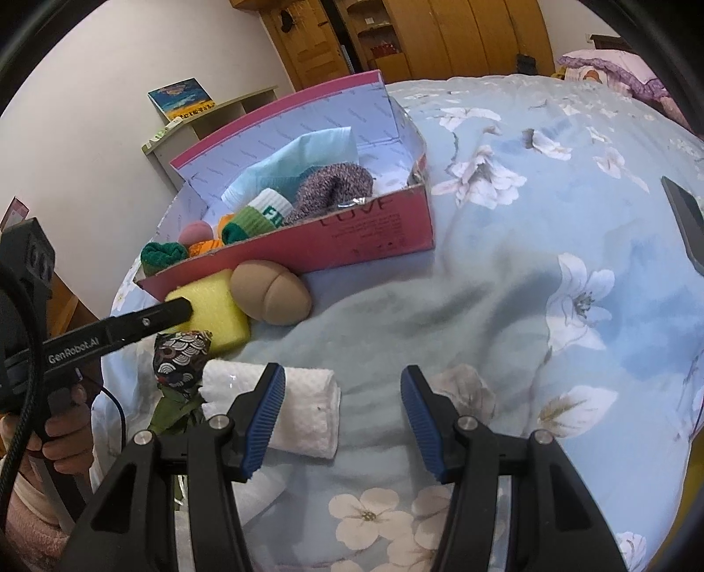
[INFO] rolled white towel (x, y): [304, 409]
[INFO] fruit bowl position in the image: fruit bowl not visible
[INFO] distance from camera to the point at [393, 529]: 9 cm
